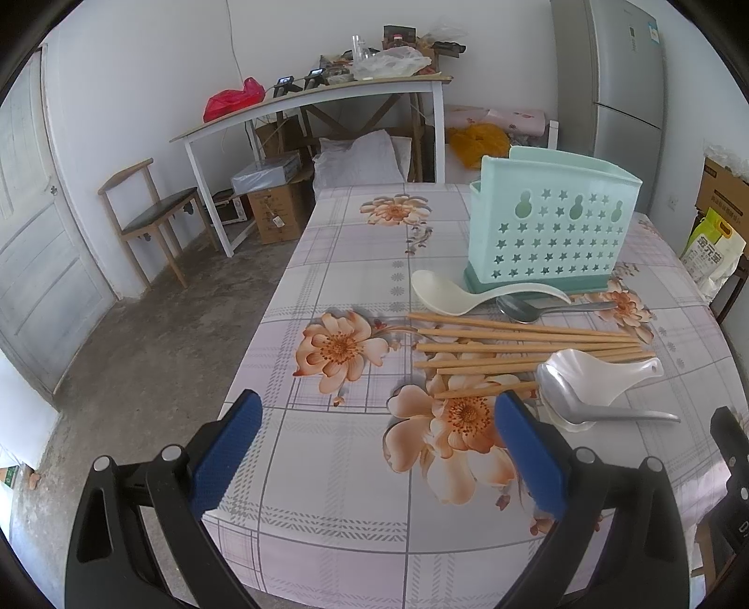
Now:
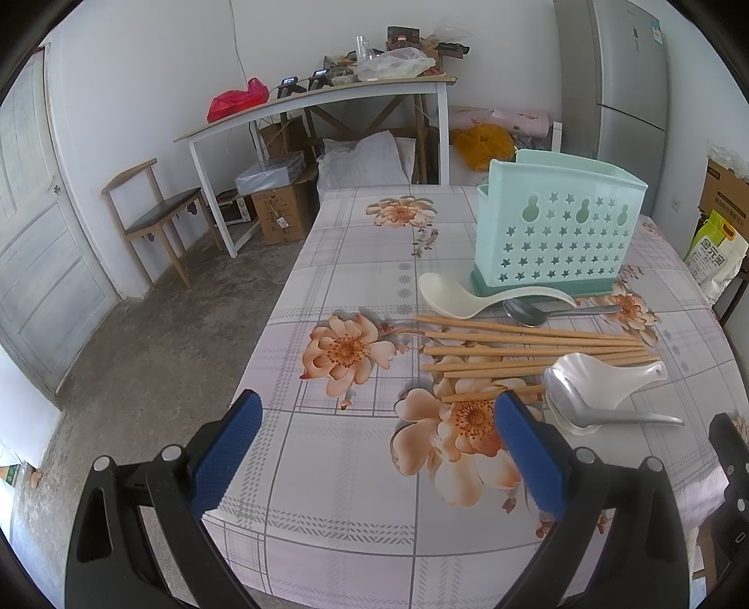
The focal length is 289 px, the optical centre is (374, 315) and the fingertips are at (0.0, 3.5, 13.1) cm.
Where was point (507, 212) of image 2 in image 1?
[499, 209]
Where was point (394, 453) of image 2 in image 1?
[387, 449]
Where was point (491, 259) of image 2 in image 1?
[484, 256]
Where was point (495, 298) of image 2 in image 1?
[489, 294]
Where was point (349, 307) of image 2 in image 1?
[343, 305]
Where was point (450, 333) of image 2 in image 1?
[442, 330]
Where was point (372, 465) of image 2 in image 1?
[365, 462]
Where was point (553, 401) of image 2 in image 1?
[547, 398]
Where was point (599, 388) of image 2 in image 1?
[593, 385]
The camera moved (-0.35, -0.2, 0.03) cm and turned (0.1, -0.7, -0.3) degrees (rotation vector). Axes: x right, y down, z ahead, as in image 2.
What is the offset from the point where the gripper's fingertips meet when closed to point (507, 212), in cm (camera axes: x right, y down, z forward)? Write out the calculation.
In image 1: (499, 209)
Lens distortion: too large to triangulate
Depth ≈ 20.5 cm
Right of the camera ≈ 10.7 cm
Down from the camera ≈ -8.3 cm
Offset = (right, down, depth) − fingertips = (10.7, -8.3, 20.5) − (0.0, 3.5, 13.1) = (10.7, -11.8, 7.4) cm
Between the fingers? no
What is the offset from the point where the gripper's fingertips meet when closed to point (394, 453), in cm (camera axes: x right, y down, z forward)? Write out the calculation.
In image 1: (387, 449)
Lens distortion: small
With the camera's turn undone = (387, 449) rotated by (-0.1, 0.7, 0.3) degrees = (390, 450)
Shift in x = 390 − 394 = -4 px, too small to triangulate
Depth ≈ 18.0 cm
Right of the camera ≈ 1.4 cm
Down from the camera ≈ 9.3 cm
Offset = (right, down, depth) − fingertips = (1.4, 9.3, 18.0) − (0.0, 3.5, 13.1) = (1.4, 5.8, 4.9) cm
Between the fingers? no
